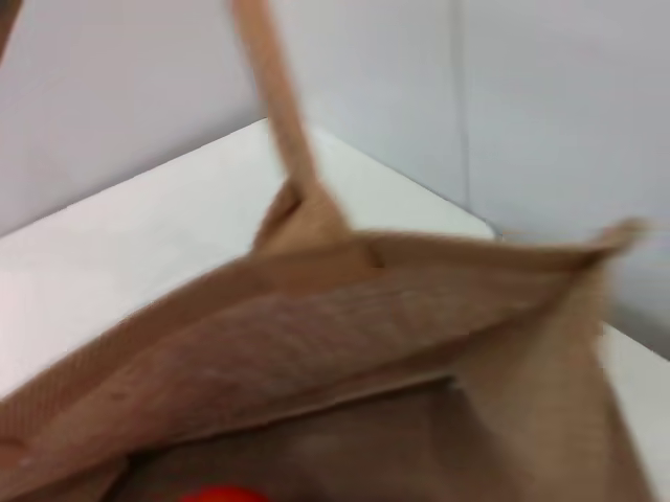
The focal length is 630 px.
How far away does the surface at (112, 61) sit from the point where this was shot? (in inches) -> Somewhere near 27.1in.
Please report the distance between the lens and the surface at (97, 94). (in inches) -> I'd estimate 27.5in.
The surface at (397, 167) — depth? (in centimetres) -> The surface at (397, 167) sits about 63.3cm away.
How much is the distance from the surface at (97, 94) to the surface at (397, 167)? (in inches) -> Roughly 13.4in in a straight line.
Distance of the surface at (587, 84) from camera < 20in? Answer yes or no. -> yes
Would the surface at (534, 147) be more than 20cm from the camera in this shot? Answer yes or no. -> yes
